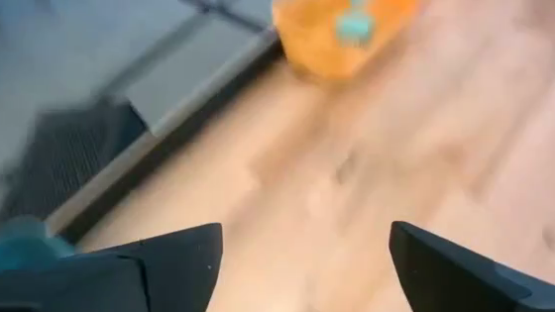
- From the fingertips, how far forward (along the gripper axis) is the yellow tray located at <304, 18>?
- 0.305 metres
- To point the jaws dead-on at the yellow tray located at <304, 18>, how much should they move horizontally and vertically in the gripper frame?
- right: 0.021 metres / up: 0.106 metres
